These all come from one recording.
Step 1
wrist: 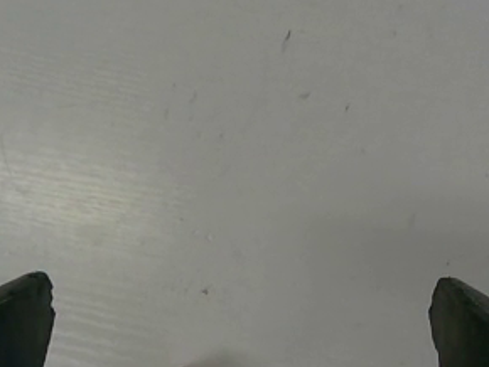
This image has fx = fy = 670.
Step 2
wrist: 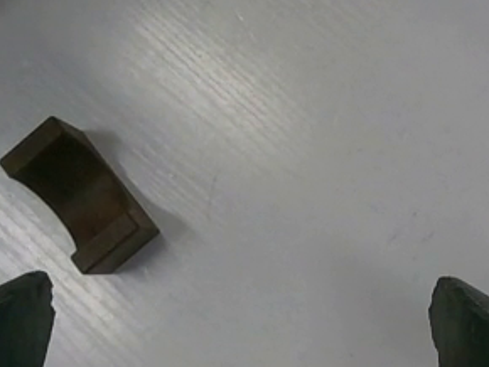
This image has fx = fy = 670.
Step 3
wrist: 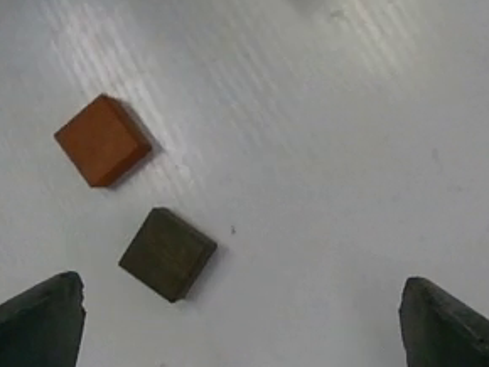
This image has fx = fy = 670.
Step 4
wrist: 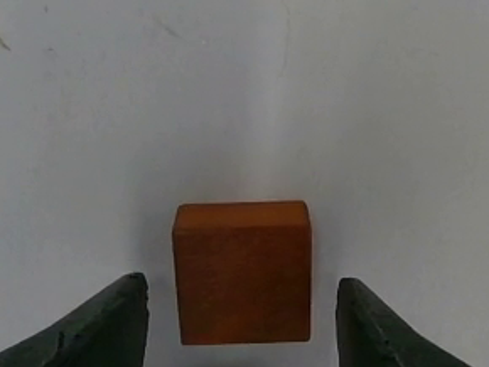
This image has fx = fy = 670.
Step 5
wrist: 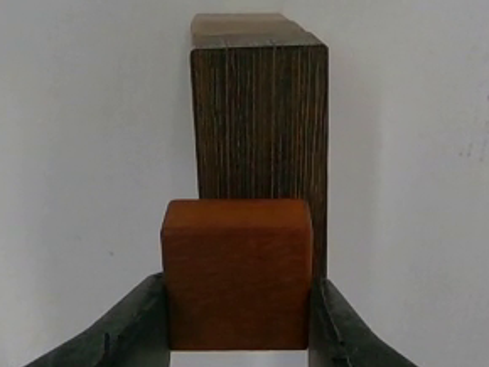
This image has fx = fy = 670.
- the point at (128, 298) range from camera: 128 mm
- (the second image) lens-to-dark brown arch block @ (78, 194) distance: 277 mm
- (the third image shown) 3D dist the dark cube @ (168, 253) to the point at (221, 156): 48 mm
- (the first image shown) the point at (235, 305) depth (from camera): 288 mm
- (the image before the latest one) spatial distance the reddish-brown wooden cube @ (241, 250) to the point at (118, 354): 35 mm
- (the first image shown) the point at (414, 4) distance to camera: 311 mm
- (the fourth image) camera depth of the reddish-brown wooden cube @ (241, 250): 141 mm
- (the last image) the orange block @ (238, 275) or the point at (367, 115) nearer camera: the orange block @ (238, 275)
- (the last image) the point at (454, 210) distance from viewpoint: 266 mm
